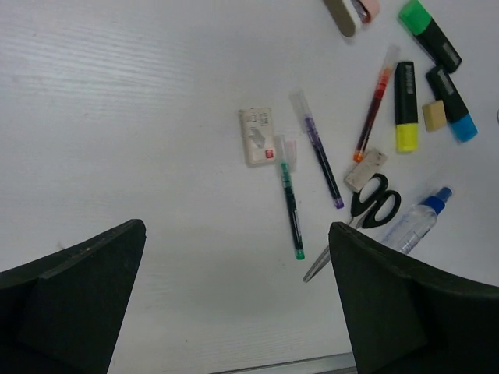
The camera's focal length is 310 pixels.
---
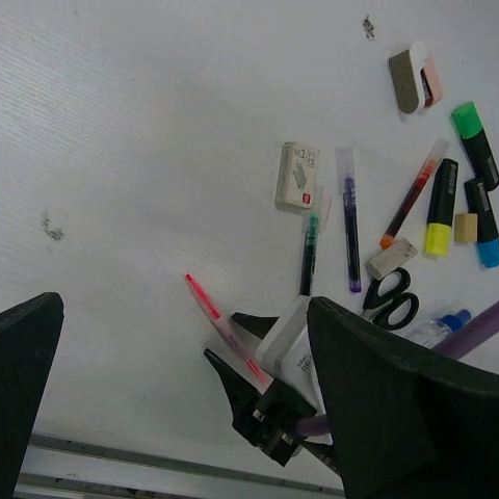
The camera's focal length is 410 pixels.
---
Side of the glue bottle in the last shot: right.
